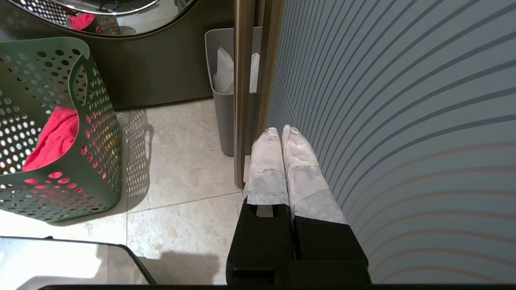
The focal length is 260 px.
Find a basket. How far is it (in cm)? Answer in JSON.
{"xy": [97, 132], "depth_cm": 60.9}
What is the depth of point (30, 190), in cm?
50.0
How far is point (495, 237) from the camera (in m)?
0.143
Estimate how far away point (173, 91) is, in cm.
88.3
